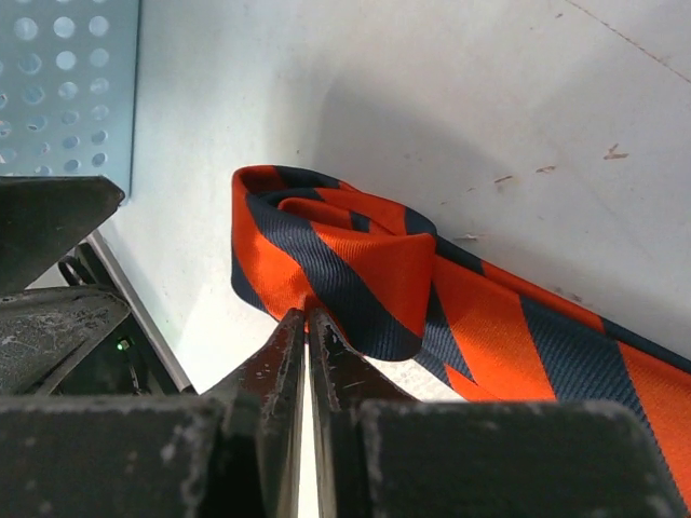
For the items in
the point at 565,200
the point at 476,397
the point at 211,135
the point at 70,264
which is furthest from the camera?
the point at 70,264

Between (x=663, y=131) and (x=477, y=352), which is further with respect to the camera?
(x=477, y=352)

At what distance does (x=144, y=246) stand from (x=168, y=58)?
5.35 inches

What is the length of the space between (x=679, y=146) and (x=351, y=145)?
0.090 m

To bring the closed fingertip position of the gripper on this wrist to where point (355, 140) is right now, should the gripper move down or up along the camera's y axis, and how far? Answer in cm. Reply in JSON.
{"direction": "up", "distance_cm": 5.8}

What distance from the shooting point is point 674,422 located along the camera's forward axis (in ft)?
0.361

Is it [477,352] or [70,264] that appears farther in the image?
[70,264]

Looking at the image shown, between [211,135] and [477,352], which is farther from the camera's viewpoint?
[211,135]

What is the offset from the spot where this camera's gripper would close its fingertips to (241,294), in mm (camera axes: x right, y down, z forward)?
(-23, -6, 11)

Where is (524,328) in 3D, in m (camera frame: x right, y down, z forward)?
(0.047, 0.019, 0.128)

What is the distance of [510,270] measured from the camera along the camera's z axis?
136 mm

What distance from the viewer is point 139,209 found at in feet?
0.947

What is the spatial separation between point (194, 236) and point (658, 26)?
21.5 cm

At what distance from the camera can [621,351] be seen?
11.6cm

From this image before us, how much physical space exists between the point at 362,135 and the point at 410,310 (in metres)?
0.062

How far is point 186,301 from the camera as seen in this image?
286 millimetres

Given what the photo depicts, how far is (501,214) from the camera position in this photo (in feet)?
0.436

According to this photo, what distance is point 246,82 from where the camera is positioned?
18.4 cm

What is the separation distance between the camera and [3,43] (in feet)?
0.577

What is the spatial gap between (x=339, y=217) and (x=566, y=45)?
0.237 feet

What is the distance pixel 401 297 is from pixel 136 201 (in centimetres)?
22.2

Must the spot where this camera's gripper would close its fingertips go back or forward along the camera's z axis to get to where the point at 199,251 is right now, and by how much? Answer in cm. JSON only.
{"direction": "forward", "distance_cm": 10.5}

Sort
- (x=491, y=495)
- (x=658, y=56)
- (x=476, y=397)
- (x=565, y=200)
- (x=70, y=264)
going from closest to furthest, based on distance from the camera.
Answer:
(x=491, y=495)
(x=658, y=56)
(x=565, y=200)
(x=476, y=397)
(x=70, y=264)

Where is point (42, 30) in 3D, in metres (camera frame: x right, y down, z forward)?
(-0.128, -0.097, 0.185)

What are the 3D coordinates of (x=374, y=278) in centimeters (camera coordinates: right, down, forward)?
(0.7, 0.5, 12.6)

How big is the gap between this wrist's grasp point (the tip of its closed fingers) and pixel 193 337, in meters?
0.174

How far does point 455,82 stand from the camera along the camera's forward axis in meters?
0.129
